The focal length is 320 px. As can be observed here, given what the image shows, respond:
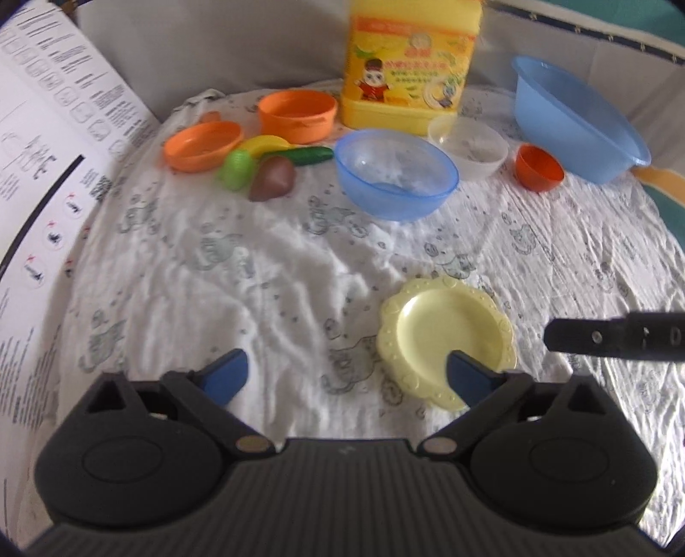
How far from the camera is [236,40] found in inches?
14.83

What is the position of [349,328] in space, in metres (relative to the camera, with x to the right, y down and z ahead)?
(0.003, 0.035, 0.207)

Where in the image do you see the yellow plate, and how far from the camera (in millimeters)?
[445, 338], 205 millimeters

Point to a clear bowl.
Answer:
(469, 148)

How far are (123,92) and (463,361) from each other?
61.2 cm

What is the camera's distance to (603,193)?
35.1 cm

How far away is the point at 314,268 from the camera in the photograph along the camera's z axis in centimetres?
23.3

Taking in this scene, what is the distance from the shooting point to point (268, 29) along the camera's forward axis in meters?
0.37

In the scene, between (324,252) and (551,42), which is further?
(551,42)

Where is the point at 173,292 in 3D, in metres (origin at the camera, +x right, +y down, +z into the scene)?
(-0.130, 0.013, 0.215)

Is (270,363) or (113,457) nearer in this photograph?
(113,457)

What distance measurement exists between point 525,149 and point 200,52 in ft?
1.66

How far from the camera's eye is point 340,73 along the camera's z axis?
43.5 centimetres

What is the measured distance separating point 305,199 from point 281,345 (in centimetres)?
14.0

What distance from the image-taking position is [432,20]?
0.25m

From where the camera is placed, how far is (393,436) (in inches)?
6.53

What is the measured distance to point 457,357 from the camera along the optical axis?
0.13m

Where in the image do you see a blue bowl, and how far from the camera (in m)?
(396,173), 0.314 m

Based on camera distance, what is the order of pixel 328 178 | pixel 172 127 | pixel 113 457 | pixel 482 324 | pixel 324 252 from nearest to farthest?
pixel 113 457
pixel 482 324
pixel 324 252
pixel 328 178
pixel 172 127

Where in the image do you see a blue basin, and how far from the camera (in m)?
[578, 124], 0.286 m

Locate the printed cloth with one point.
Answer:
(256,274)

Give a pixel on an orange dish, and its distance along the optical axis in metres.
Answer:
(203,145), 0.322 metres

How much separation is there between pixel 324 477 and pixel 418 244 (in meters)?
0.23
